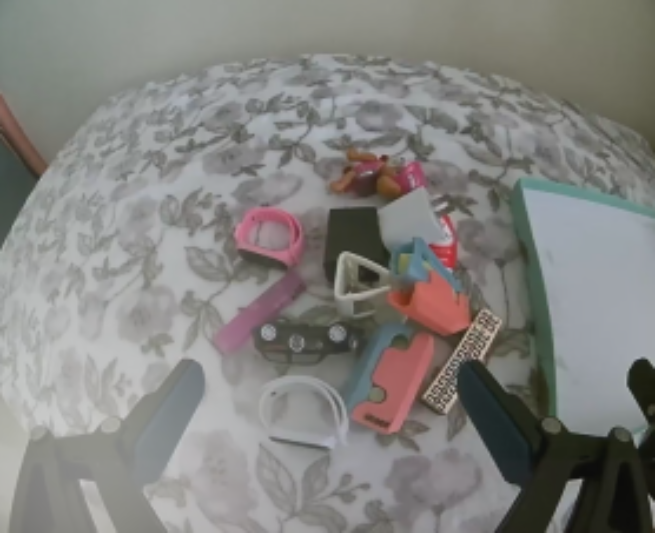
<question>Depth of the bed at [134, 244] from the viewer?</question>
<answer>26.9 cm or so.</answer>
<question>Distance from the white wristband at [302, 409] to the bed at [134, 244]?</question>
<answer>Estimated: 23.8 cm.</answer>
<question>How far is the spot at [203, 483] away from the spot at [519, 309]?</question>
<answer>approx 27.2 cm</answer>
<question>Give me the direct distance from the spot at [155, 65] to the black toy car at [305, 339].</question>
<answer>Somewhere around 69.7 cm.</answer>
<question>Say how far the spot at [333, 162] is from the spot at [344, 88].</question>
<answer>My estimate is 15.5 cm.</answer>
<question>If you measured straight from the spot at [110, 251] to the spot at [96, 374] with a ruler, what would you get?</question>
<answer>The distance is about 13.7 cm.</answer>
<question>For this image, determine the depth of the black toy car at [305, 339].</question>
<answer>Close to 17.8 cm.</answer>
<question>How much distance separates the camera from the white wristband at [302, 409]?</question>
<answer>Estimated at 18.4 cm.</answer>
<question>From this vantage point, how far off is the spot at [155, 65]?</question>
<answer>Somewhere near 48.0 cm.</answer>
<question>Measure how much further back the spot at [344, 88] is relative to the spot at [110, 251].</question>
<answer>Close to 8.1 cm.</answer>
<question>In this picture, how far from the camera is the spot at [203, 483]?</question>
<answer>16.1 cm or so.</answer>
